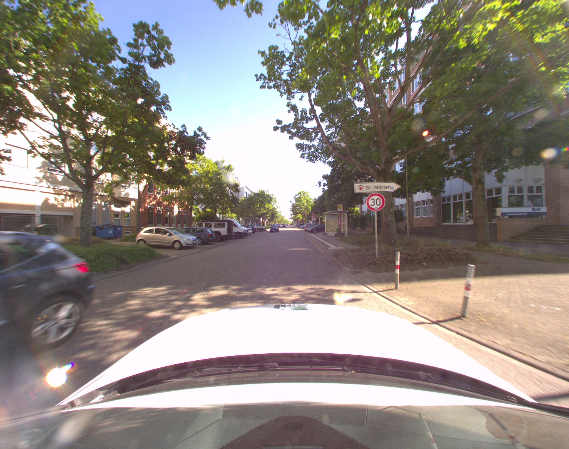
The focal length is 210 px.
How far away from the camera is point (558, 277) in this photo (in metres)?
4.93

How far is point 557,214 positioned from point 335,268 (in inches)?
648

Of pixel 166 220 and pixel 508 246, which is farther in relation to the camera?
pixel 166 220

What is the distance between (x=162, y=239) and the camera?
554 inches

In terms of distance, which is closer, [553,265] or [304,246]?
[553,265]

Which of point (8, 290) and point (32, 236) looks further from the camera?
point (32, 236)

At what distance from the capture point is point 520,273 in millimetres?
5429

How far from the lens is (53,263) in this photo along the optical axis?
288 centimetres

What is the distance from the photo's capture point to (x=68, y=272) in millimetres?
2931

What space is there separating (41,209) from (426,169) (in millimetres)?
25996

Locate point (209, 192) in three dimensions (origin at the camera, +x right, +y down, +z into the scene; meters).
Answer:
(-11.77, -4.46, 31.61)

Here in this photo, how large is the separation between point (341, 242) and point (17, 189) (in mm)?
22315

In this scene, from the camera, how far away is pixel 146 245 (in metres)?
10.1

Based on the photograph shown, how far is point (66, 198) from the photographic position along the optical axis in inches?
683

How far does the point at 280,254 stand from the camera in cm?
1099

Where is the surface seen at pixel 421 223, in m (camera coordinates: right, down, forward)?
(17.43, -0.02, 27.96)

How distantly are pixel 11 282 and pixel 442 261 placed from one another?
30.2 feet

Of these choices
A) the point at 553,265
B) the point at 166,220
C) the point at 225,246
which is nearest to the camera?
the point at 553,265

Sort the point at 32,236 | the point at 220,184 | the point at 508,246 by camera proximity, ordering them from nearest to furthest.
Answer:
the point at 32,236
the point at 508,246
the point at 220,184

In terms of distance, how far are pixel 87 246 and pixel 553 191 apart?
2256 cm

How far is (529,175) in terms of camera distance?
16.9 m

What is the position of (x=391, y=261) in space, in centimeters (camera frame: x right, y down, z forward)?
(241, 88, 500)

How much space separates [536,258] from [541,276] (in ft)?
10.5
